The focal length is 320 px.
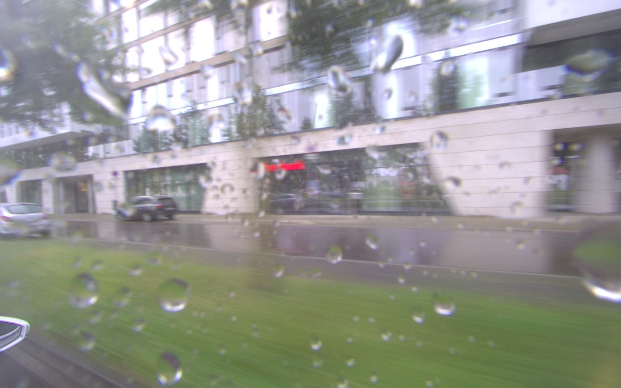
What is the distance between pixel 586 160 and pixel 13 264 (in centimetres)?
1970

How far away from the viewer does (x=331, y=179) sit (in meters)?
18.8

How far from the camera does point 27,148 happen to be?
35519 mm

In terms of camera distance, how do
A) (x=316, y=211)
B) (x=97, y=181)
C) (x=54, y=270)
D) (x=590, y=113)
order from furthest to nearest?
(x=97, y=181)
(x=316, y=211)
(x=590, y=113)
(x=54, y=270)

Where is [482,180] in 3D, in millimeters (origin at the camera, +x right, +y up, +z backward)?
(7637, 823, -14153)

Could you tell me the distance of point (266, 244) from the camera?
12.5 feet

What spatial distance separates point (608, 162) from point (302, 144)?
14291mm

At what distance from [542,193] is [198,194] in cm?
2064

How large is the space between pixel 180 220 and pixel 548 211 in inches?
723

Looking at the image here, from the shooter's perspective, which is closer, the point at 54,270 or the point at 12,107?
the point at 54,270

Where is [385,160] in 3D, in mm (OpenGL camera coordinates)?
(3926, 2019, -16751)

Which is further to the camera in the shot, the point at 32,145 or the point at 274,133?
the point at 32,145

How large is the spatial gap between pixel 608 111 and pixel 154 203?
21826 mm

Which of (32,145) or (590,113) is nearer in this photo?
(590,113)

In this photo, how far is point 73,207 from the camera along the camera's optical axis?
115ft

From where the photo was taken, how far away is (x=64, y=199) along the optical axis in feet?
110

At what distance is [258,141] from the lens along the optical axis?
382 cm

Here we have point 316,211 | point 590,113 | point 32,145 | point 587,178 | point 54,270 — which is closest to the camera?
point 54,270

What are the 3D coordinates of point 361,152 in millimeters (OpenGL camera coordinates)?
(2691, 2444, -17055)

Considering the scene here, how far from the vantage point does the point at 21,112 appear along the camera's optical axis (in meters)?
9.97

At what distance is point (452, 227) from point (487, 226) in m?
1.11

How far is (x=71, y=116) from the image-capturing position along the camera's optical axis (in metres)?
11.1

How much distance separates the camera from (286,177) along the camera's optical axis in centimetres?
1982
